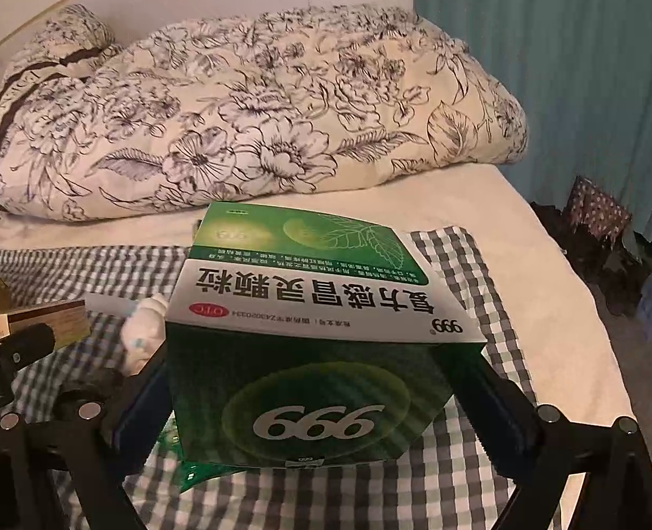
lens-to-spot at column 479, row 308 distance ... 0.273 meters
direct distance the spot at column 190, row 240–the spot at column 479, row 308 ... 0.343 meters
lens-to-spot at column 93, row 243 distance ... 0.400 meters
the spot at column 379, row 465 distance from the spot at column 93, row 243 ... 0.466 meters
